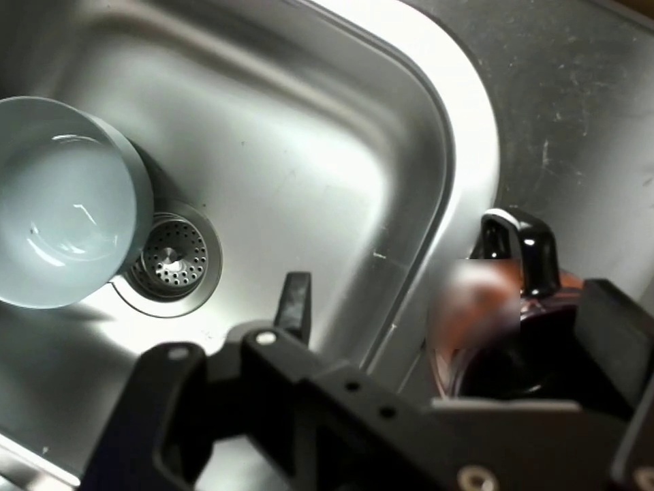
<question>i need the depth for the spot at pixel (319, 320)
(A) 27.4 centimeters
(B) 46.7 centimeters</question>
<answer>B</answer>
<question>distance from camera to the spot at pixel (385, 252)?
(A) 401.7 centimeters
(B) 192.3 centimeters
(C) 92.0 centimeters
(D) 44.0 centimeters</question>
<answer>D</answer>
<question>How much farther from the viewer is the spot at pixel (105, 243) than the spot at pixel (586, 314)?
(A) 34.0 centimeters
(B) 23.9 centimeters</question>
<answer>A</answer>
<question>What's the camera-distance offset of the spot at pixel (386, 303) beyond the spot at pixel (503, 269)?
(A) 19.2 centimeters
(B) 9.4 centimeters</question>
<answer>A</answer>
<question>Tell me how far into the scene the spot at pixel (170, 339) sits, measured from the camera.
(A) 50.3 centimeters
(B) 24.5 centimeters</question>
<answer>A</answer>
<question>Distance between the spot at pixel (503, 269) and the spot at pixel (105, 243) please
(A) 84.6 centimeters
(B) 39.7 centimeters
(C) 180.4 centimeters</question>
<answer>B</answer>
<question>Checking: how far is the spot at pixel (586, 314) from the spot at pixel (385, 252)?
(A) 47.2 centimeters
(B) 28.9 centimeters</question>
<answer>B</answer>
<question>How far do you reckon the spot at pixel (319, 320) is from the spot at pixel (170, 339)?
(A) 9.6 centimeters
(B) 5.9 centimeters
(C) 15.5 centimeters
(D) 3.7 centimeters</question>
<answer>C</answer>
